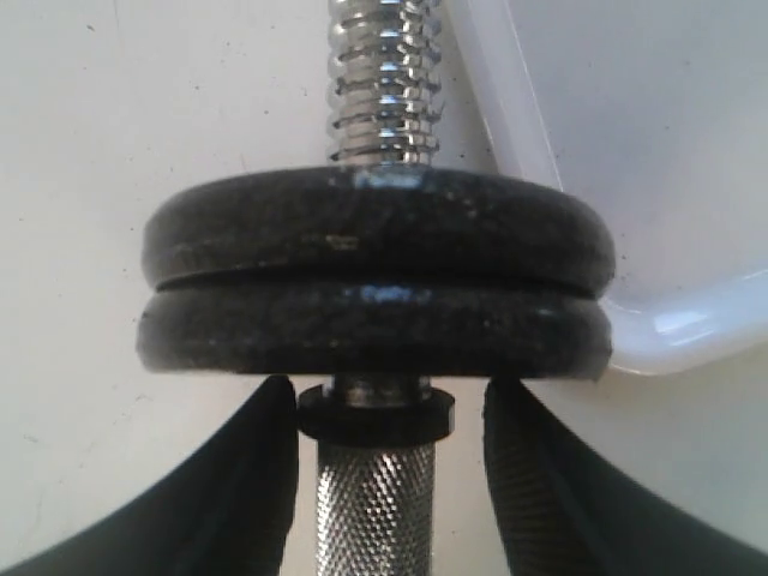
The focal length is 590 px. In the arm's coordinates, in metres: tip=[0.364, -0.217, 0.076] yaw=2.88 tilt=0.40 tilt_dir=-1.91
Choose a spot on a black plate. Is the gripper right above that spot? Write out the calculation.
Black plate: at (379, 229)
Going straight down, the gripper lands at: (390, 418)
Error right in the picture ≈ -0.003 m
Error up in the picture ≈ 0.034 m
Picture right, in the arm's axes = (cos(yaw), sin(yaw)) = (cos(2.88), sin(2.88)) = (-0.966, 0.259)
Picture up, in the arm's axes = (-sin(yaw), cos(yaw)) = (-0.259, -0.966)
Move = error right × picture right + error up × picture up = -0.003 × (-0.966, 0.259) + 0.034 × (-0.259, -0.966) = (-0.006, -0.034) m
Goal = tip + move = (0.364, -0.217) + (-0.006, -0.034) = (0.358, -0.251) m
Length of the move = √((-0.006)² + (-0.034)²) = 0.035 m
Lined up (within 0.02 m)? 0.035 ≥ 0.02, so no
